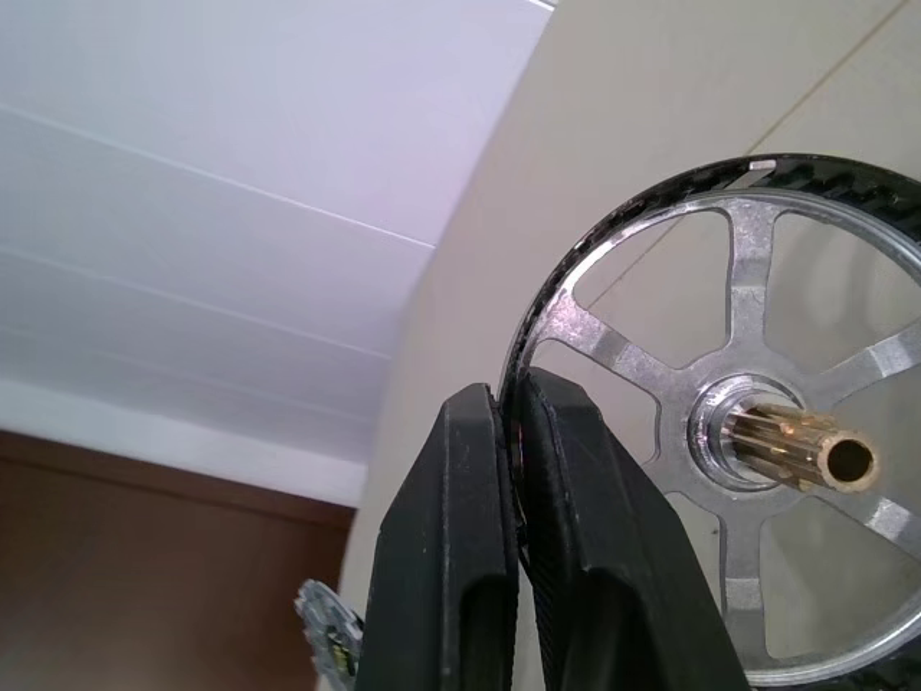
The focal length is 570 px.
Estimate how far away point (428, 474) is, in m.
0.070
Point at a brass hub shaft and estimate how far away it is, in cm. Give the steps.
Position in the image: (749, 434)
Edge pixels: (789, 485), (810, 412)
Size in pixels = √((810 - 789)² + (485 - 412)²) = 76 px
Physical size ≈ 1.1 cm
Depth = focal length × physical size / size in pixels = 570 × 1.1 / 76 = 8.2 cm
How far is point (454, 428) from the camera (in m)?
0.075
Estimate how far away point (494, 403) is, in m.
0.084
